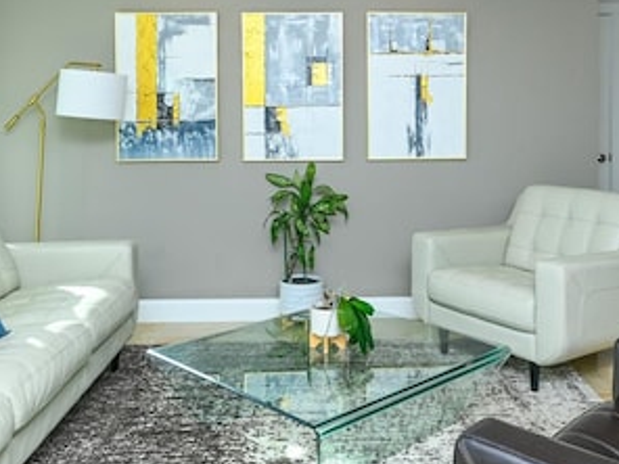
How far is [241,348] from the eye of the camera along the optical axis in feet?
11.8

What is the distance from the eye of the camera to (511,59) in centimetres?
560

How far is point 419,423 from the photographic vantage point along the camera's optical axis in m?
3.58

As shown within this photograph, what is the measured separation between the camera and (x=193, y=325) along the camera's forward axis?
222 inches

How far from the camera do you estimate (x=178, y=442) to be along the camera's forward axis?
345 centimetres

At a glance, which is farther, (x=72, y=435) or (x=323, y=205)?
(x=323, y=205)

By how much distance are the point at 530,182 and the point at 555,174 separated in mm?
166

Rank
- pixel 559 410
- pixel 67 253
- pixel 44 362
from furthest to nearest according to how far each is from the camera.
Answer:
pixel 67 253
pixel 559 410
pixel 44 362

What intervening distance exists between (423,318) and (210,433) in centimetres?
160

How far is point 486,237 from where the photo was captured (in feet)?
16.2

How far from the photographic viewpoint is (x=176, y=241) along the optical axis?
574cm

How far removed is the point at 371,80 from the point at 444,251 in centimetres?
136

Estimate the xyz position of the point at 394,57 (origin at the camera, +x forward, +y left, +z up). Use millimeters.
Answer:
(5600, -515, 1052)

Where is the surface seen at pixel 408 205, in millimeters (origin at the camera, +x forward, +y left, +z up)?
(5683, -614, 161)

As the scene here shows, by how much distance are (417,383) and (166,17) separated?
3.36 m

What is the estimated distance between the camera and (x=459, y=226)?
569 cm

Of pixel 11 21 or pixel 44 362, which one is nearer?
pixel 44 362

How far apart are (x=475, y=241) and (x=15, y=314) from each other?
2.35m

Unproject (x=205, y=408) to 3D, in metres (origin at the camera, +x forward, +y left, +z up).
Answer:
(3.85, 0.42, -0.73)

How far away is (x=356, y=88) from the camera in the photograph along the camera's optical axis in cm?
562

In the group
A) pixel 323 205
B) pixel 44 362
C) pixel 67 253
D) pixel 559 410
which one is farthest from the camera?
pixel 323 205

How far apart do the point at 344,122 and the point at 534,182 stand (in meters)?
1.24

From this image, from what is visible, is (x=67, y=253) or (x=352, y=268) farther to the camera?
(x=352, y=268)
